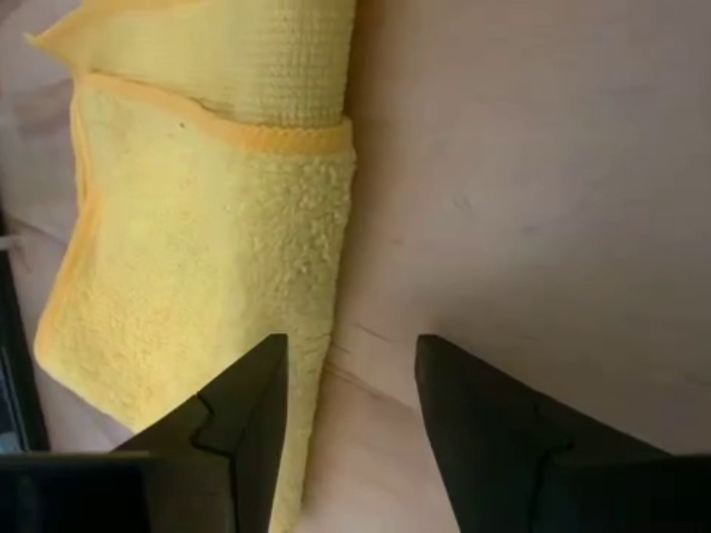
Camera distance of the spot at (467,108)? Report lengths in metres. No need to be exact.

Somewhere near 0.10 m.

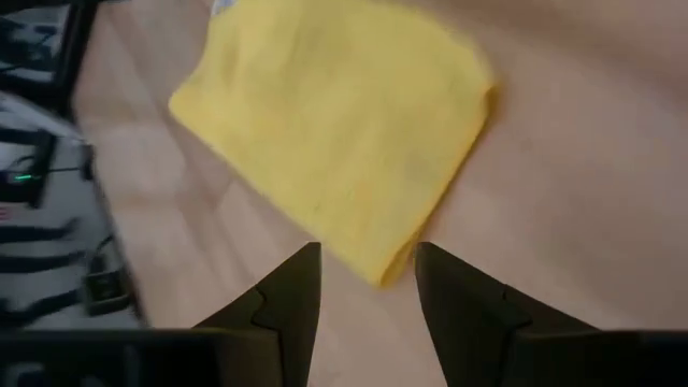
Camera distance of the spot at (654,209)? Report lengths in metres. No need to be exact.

Somewhere near 0.14 m.

